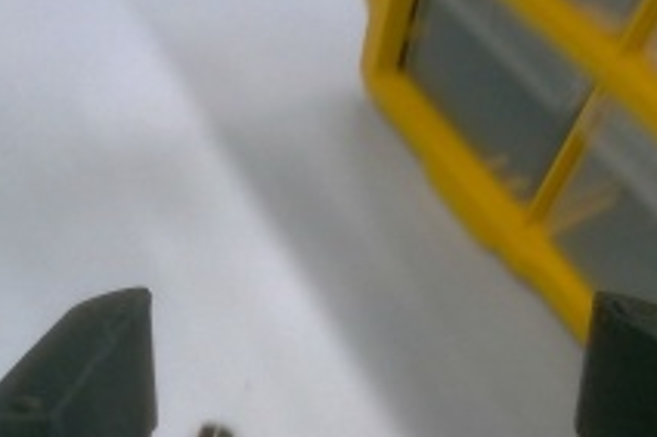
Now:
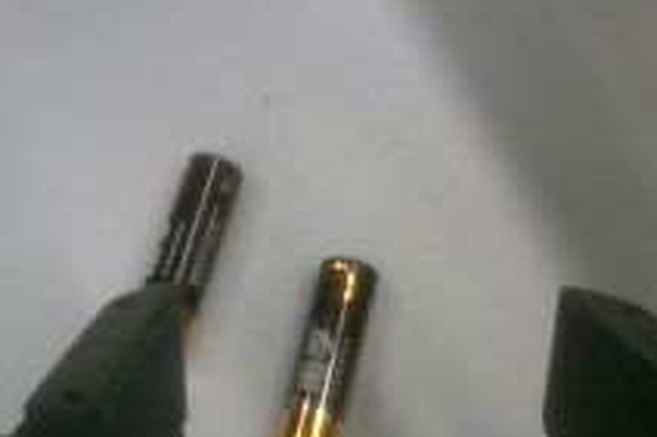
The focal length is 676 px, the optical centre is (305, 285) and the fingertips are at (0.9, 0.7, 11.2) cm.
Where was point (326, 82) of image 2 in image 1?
[284, 372]
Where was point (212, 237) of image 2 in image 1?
out of view
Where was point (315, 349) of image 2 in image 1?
out of view
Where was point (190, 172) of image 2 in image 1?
[202, 435]
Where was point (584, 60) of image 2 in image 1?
[443, 352]
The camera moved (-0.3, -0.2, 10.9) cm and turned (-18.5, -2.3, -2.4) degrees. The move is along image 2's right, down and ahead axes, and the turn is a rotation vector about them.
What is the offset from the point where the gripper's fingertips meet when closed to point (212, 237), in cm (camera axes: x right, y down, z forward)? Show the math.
In image 1: out of view, so can't triangulate
Estimated depth ≈ 15.3 cm
Right of the camera = (x − centre x) × depth / focal length = (212 − 305) × 15.3 / 676 = -2.1 cm
Down from the camera = (y − centre y) × depth / focal length = (237 − 285) × 15.3 / 676 = -1.1 cm
Offset = (right, down, depth) − fingertips = (-2.1, -1.1, 15.3) − (0.9, 0.7, 11.2) = (-3.0, -1.8, 4.1) cm
Between the fingers? no
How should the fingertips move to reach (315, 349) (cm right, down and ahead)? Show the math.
In image 1: out of view, so can't triangulate
Estimated depth ≈ 14.5 cm
Right of the camera = (x − centre x) × depth / focal length = (315 − 305) × 14.5 / 676 = 0.2 cm
Down from the camera = (y − centre y) × depth / focal length = (349 − 285) × 14.5 / 676 = 1.4 cm
Offset = (right, down, depth) − fingertips = (0.2, 1.4, 14.5) − (0.9, 0.7, 11.2) = (-0.7, 0.7, 3.3) cm
Between the fingers? no
